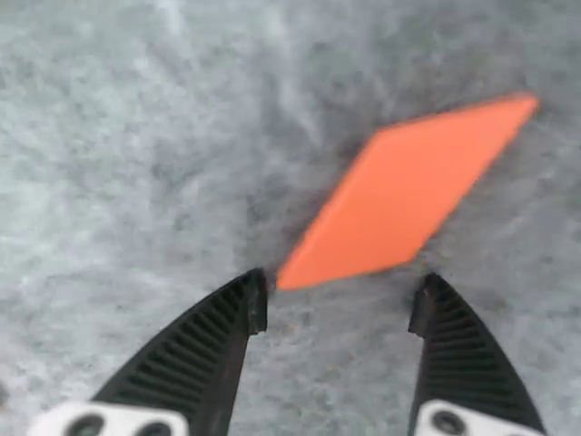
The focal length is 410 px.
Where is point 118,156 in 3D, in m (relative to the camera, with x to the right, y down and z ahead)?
(-0.047, -0.016, 0.107)

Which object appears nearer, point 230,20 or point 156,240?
point 230,20

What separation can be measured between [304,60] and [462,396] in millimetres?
80

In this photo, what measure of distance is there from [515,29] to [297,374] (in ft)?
0.367

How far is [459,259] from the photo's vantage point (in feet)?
0.376

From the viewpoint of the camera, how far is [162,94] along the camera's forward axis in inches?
3.95

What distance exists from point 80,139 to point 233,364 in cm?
6.9

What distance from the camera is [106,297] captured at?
12.2cm

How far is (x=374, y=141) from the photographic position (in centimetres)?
9.7

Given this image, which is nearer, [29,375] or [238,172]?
[238,172]

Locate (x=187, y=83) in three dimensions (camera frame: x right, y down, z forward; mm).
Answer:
(-27, -33, 99)

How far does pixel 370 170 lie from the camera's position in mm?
99

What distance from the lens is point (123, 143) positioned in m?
0.105

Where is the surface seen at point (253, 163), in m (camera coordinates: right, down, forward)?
(-0.012, -0.014, 0.106)

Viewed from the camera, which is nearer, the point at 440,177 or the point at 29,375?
the point at 440,177

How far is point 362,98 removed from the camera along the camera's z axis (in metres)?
0.099

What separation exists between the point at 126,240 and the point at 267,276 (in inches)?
1.61

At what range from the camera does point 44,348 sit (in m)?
0.130

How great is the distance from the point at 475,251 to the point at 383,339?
0.038 m

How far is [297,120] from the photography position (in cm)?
10.1

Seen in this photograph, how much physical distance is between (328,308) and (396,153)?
51mm
